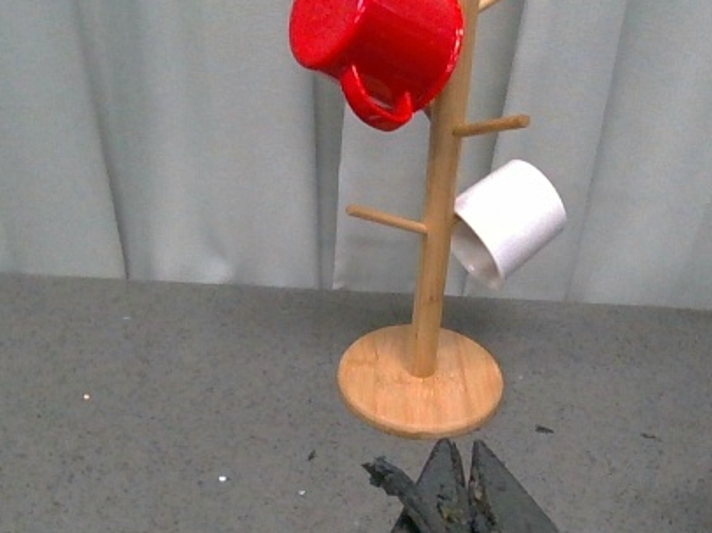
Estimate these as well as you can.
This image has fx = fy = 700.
Nearer to camera: pixel (435,365), or pixel (367,30)? Answer: pixel (367,30)
For pixel (660,518) and pixel (265,211), whose distance to the camera is larger? Answer: pixel (265,211)
Distance, pixel (265,211) to pixel (660,518)? Use centimetres. Answer: 40.7 centimeters
Tell me if pixel (504,169) is nearer to the camera than 90 centimeters. Answer: yes
Tell me the distance from the camera to pixel (395,225). Use centimetres. Answer: 46.1 centimeters
Report the depth value at pixel (207,497). Use centimetres. Answer: 44.3 centimeters
